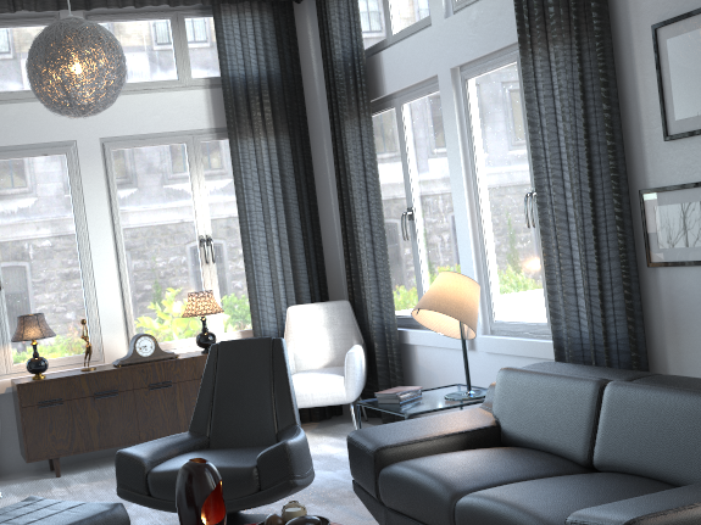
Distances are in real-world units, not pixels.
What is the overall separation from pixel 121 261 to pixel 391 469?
3466 millimetres

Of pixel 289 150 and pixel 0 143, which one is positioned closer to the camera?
pixel 0 143

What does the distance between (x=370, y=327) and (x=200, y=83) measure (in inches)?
79.0

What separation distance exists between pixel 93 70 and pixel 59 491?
7.85ft

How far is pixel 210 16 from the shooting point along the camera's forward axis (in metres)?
7.34

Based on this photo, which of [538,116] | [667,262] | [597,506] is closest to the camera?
[597,506]

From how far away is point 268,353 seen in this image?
16.6 ft

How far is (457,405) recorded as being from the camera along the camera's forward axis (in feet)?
16.4

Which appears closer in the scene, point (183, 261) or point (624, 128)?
point (624, 128)

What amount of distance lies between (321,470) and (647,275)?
6.92 ft

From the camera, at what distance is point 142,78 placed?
282 inches

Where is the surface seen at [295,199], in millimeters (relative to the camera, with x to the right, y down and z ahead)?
(-379, -435, 7423)

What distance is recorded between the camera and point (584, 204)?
482 centimetres

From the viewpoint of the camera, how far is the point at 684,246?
4.42m

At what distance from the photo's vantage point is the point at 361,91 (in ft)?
22.6

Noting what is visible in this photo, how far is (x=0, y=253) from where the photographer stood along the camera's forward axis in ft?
22.3

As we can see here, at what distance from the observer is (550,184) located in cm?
507

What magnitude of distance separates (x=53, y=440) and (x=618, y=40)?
3936 millimetres

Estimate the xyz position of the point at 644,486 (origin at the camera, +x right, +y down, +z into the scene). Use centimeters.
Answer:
(92, 71, 346)

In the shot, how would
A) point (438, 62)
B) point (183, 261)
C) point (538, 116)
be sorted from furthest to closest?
point (183, 261) > point (438, 62) > point (538, 116)

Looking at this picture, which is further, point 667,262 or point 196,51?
point 196,51

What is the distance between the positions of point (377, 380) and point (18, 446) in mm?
2379

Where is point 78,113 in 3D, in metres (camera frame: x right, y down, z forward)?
(-1.40, -0.77, 5.48)
